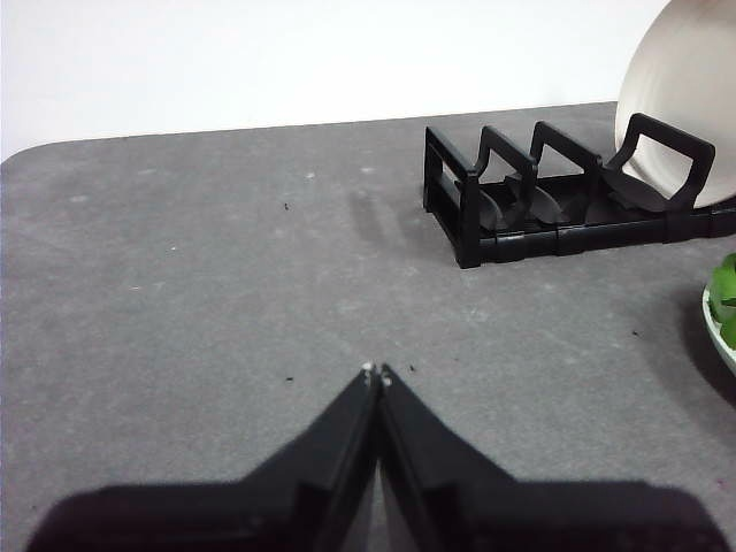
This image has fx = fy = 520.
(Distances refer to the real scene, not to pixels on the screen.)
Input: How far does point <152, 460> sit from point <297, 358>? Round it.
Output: My estimate is 10 centimeters.
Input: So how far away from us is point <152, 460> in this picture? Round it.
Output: Approximately 26 centimeters.
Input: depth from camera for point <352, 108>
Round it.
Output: It's about 76 centimeters away.
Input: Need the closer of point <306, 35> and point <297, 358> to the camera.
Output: Pretty sure it's point <297, 358>.
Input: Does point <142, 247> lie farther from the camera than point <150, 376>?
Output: yes
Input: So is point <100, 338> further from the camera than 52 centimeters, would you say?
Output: no
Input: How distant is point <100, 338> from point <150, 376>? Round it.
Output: Straight line: 6 centimeters.
